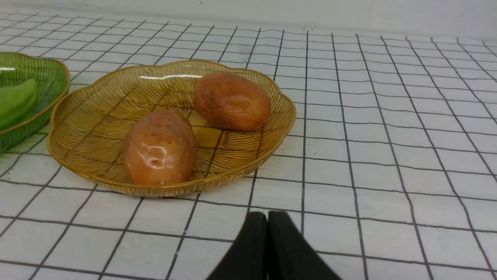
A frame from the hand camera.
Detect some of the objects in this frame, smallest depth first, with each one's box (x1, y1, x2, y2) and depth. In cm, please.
1. brown potato: [123, 110, 197, 185], 29.5 cm
2. brown potato: [193, 72, 271, 131], 38.4 cm
3. green vegetable: [0, 79, 40, 131], 39.6 cm
4. green plastic basket: [0, 52, 71, 154], 47.2 cm

